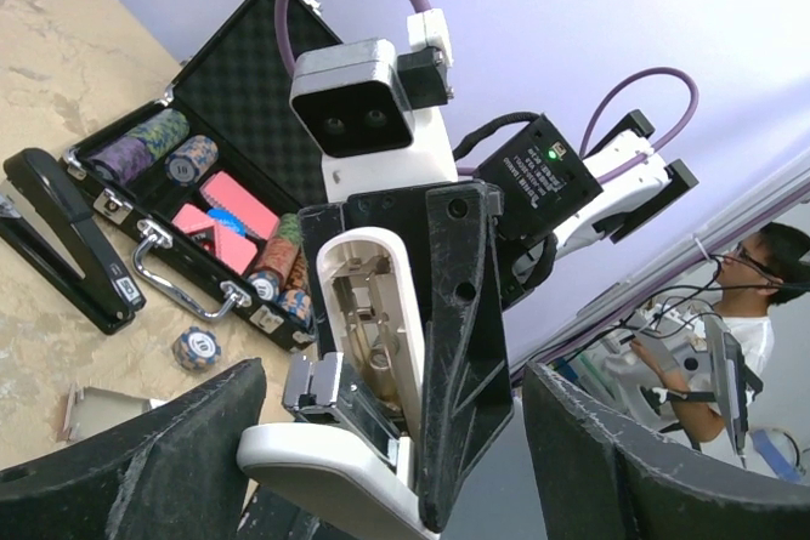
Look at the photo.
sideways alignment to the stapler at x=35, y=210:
Left: 30.6 centimetres
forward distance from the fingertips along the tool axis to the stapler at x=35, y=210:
24.6 centimetres
